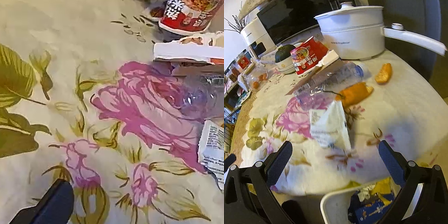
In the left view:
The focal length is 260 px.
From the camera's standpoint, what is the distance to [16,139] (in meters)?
0.210

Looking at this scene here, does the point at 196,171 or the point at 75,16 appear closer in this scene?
the point at 196,171

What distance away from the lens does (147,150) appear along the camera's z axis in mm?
258

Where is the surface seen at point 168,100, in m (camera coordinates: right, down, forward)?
(0.069, -0.014, 0.312)

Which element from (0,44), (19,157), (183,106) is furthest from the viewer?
(183,106)

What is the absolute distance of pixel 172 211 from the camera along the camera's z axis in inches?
8.91

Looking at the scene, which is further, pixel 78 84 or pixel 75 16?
pixel 75 16

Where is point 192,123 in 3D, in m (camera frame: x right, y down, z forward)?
(0.097, 0.015, 0.304)

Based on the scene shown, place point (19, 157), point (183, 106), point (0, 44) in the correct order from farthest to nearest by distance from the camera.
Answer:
point (183, 106)
point (0, 44)
point (19, 157)

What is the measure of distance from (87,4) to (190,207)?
297 mm

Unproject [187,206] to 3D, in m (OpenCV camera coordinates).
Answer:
(0.070, 0.093, 0.234)

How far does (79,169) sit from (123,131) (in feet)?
0.214

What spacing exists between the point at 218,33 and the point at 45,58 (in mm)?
254

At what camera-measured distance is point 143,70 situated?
323 mm

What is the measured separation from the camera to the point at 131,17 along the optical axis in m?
0.381

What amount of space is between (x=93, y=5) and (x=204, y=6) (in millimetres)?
159

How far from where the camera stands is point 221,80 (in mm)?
282

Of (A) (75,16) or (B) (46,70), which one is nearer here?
(B) (46,70)

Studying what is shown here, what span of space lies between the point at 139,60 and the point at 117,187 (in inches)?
6.81

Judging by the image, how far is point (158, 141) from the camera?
26.9 cm

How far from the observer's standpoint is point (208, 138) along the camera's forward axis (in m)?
0.274

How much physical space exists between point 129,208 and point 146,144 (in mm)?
71

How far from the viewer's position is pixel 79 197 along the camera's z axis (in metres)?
0.205
